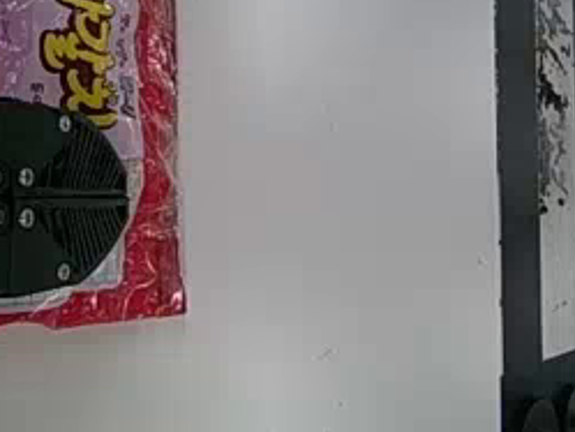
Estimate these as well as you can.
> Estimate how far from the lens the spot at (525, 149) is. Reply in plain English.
Roughly 2.09 metres from the viewpoint.
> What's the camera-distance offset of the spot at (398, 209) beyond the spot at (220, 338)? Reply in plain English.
It's 0.10 metres deeper.
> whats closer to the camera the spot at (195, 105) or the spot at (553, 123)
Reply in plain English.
The spot at (195, 105) is closest.
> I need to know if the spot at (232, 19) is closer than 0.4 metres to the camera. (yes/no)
Yes
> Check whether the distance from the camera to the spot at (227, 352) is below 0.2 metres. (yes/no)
No
